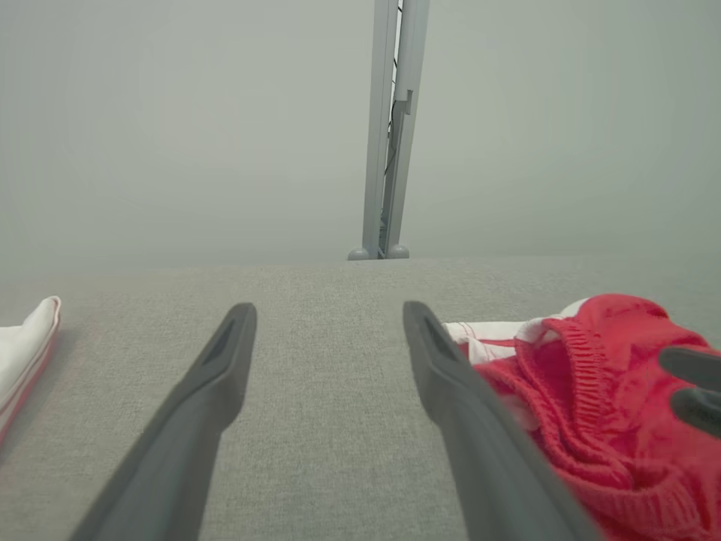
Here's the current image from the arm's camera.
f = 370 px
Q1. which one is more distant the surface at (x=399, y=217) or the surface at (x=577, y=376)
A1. surface at (x=399, y=217)

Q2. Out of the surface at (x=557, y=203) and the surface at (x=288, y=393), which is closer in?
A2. surface at (x=288, y=393)

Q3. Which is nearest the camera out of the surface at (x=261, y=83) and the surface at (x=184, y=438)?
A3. surface at (x=184, y=438)

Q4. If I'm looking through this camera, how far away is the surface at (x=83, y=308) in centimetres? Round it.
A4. 30

